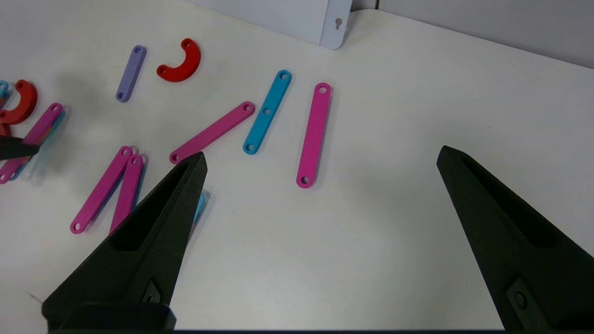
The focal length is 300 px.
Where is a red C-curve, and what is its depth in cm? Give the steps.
Pixel: (176, 74)
Endpoints: (166, 80), (198, 46)
Size in the image = √((198 − 166)² + (80 − 46)²) = 47 px
Actual size ≈ 6.5 cm
Distance from the camera = focal length × actual size ÷ size in the image = 300 × 6.5 ÷ 47 = 41.5 cm
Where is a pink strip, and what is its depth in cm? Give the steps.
Pixel: (235, 116)
Endpoints: (171, 162), (253, 104)
Size in the image = √((253 − 171)² + (162 − 104)²) = 100 px
Actual size ≈ 13.1 cm
Distance from the camera = focal length × actual size ÷ size in the image = 300 × 13.1 ÷ 100 = 39.3 cm
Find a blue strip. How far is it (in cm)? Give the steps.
Pixel: (256, 135)
Endpoints: (247, 153), (286, 70)
Size in the image = √((286 − 247)² + (153 − 70)²) = 92 px
Actual size ≈ 12.0 cm
Distance from the camera = focal length × actual size ÷ size in the image = 300 × 12.0 ÷ 92 = 39.1 cm
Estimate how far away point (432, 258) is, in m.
0.323
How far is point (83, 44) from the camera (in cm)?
46.5
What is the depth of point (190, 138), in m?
0.400
